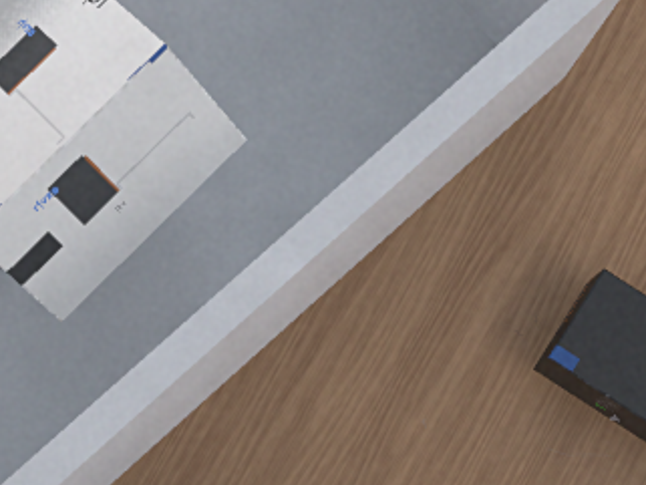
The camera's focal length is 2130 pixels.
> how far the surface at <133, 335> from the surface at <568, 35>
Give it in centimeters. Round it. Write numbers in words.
twenty-four centimetres
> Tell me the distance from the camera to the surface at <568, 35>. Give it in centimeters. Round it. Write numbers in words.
seventy-seven centimetres
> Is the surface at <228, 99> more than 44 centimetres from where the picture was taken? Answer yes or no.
yes
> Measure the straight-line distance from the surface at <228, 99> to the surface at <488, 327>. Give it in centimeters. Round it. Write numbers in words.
fifteen centimetres
